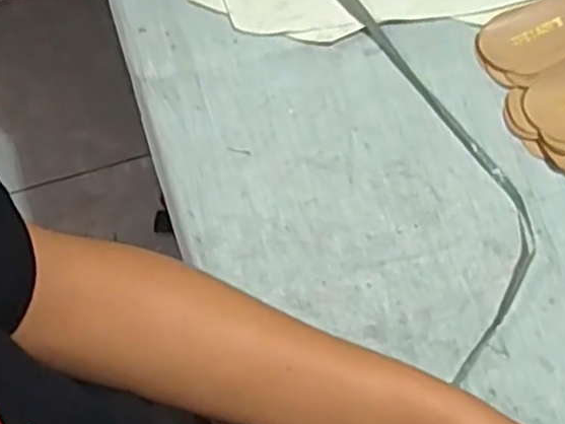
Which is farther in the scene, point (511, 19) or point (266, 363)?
point (511, 19)

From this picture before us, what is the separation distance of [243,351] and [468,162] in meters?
0.330

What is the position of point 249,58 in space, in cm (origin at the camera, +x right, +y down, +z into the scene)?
(-2.8, -12.5, 62.2)

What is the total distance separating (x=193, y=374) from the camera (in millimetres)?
342

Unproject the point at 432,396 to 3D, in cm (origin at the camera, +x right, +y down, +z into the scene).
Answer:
(6.7, 8.2, 33.9)

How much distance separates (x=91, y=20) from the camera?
4.657ft

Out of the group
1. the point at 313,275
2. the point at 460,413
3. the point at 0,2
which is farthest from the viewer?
the point at 0,2

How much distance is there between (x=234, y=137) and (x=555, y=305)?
10.89 inches

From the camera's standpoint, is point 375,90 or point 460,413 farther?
point 375,90

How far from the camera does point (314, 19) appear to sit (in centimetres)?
63.4

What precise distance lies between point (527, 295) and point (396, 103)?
0.181 m

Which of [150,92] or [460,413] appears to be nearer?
[460,413]

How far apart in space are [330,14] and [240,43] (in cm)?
7.8

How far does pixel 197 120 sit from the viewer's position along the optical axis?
60.7cm

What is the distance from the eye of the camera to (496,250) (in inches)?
23.19

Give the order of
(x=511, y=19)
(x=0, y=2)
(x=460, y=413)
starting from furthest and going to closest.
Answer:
1. (x=0, y=2)
2. (x=511, y=19)
3. (x=460, y=413)

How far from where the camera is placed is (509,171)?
61.0cm

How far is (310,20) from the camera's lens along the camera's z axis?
24.98 inches

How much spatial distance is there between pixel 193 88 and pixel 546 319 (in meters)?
0.326

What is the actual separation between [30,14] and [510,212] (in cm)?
115.5

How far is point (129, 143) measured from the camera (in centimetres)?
137.5

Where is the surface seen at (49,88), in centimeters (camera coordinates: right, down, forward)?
(-43.1, -22.7, 138.5)

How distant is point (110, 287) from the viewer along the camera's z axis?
33.6 cm
